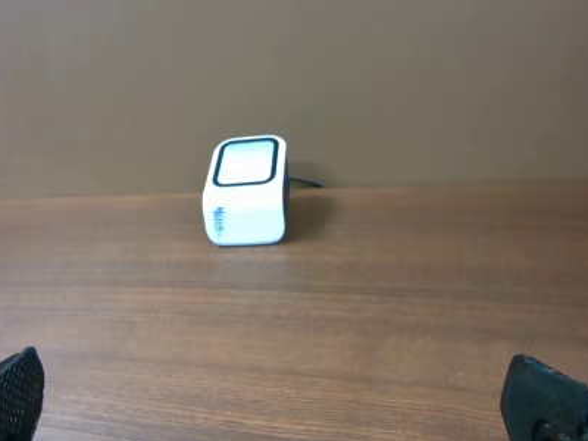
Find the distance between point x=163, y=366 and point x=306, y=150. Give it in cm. 34.7 centimetres
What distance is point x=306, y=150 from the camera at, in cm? 62.6 centimetres
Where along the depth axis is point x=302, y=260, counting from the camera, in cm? 48.6 centimetres
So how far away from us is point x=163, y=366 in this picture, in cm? 37.2 centimetres
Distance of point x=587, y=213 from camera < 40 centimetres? no
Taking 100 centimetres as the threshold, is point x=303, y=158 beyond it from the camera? no
